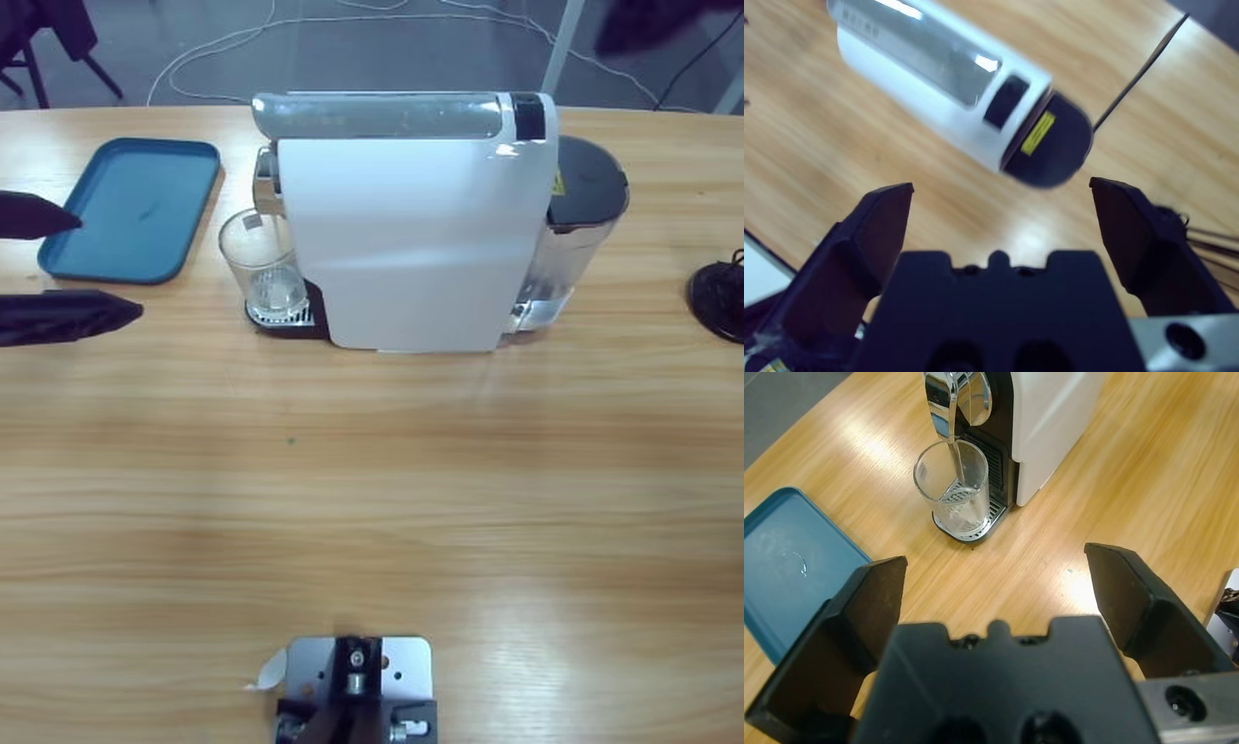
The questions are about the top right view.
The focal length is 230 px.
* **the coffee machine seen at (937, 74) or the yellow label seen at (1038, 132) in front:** The coffee machine.
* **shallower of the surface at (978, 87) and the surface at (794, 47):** The surface at (978, 87).
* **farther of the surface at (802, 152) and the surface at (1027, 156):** The surface at (802, 152).
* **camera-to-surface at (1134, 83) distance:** 0.394 m.
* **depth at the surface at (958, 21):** 0.205 m.
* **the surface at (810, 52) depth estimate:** 0.422 m.
